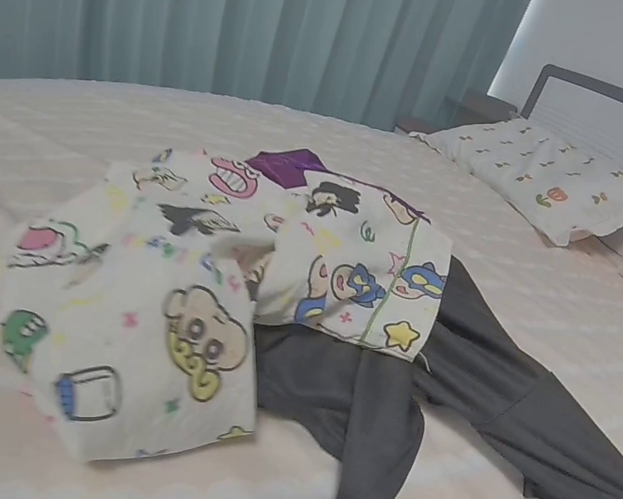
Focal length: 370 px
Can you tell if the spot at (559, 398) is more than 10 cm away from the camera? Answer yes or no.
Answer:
yes
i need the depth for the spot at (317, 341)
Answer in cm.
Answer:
about 22.4 cm
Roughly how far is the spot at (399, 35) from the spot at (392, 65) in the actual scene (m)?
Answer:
about 0.124 m
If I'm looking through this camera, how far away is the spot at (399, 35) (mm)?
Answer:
about 1420 mm
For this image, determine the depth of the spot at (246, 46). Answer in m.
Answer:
about 1.334 m
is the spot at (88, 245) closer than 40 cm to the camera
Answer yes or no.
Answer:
yes
